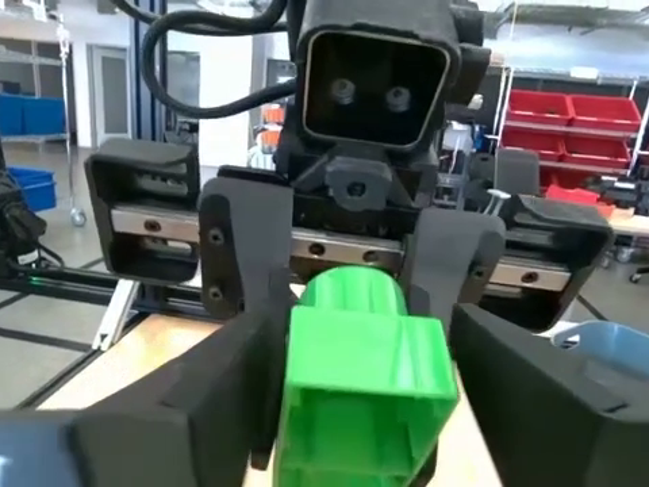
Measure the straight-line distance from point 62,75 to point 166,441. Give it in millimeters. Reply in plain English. Taking depth into account, point 62,75 and point 166,441 are 4662mm apart.
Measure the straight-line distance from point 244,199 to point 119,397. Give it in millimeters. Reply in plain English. Taking depth into account, point 244,199 and point 119,397 are 84mm apart.
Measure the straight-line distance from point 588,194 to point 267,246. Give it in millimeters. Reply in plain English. Taking depth into account, point 588,194 and point 267,246 are 2542mm apart.
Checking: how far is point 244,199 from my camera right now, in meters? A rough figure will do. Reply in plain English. The range from the camera to point 244,199 is 0.14m.
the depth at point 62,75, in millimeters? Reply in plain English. Relative to the camera, point 62,75 sits at a depth of 3811mm.
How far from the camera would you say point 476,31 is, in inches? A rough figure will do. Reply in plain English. The estimated depth of point 476,31 from the camera is 6in.
